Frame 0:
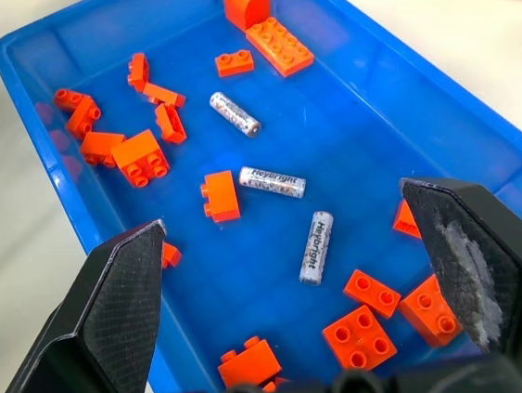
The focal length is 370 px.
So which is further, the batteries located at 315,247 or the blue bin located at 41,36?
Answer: the blue bin
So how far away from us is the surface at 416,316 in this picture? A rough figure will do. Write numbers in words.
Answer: one hundred ninety-two millimetres
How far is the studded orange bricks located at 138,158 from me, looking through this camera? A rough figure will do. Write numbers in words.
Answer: two hundred thirty-six millimetres
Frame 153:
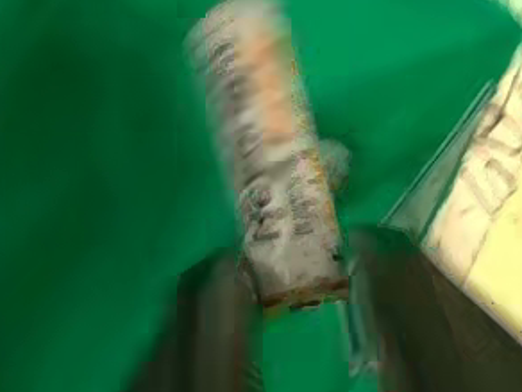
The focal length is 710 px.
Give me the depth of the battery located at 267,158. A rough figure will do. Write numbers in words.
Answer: one hundred four millimetres
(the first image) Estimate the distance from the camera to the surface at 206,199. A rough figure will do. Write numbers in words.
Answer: two hundred forty-five millimetres
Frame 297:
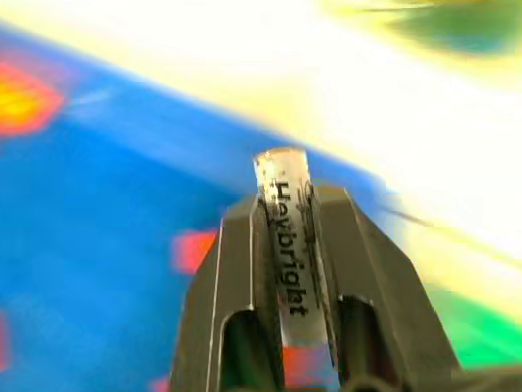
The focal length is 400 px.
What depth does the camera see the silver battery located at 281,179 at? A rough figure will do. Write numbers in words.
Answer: ninety-three millimetres
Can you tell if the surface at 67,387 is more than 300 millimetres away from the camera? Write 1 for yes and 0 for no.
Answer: 0
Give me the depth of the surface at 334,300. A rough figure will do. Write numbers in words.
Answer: sixty-six millimetres
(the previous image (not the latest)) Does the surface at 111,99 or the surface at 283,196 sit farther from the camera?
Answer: the surface at 111,99
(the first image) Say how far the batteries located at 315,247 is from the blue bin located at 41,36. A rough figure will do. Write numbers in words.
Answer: two hundred forty-seven millimetres
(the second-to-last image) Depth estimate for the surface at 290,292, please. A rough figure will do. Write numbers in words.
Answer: ninety-eight millimetres
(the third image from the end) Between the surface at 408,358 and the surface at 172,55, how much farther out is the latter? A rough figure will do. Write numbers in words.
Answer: one hundred ten millimetres
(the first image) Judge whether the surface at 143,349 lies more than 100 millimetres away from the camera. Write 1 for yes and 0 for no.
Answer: 0
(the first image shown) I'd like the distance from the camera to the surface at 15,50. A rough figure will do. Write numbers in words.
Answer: two hundred forty-seven millimetres
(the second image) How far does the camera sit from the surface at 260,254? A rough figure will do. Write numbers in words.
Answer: one hundred one millimetres
